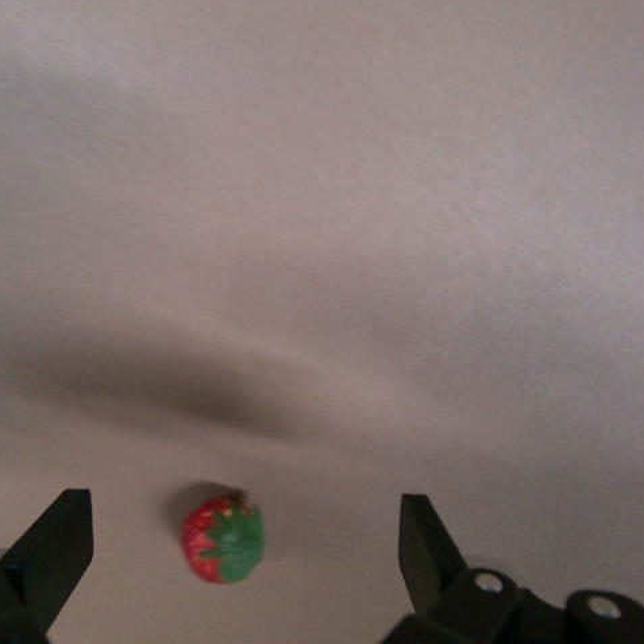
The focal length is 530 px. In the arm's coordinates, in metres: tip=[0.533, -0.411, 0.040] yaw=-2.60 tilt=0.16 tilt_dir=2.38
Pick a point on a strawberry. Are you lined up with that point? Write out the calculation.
Strawberry: at (223, 532)
Going straight down, the gripper lands at: (248, 452)
Offset right in the picture ≈ -0.010 m
Offset up in the picture ≈ -0.029 m
Picture right, in the arm's axes = (cos(yaw), sin(yaw)) = (cos(-2.60), sin(-2.60)) = (-0.857, -0.516)
Picture up, in the arm's axes = (-sin(yaw), cos(yaw)) = (0.516, -0.857)
Move = offset right × picture right + offset up × picture up = -0.010 × (-0.857, -0.516) + (-0.029) × (0.516, -0.857) = (-0.006, 0.030) m
Target = tip + move = (0.533, -0.411) + (-0.006, 0.030) = (0.527, -0.381) m
Distance to move = √((-0.006)² + 0.030²) = 0.031 m
Lined up (within 0.02 m)? 0.031 ≥ 0.02, so no
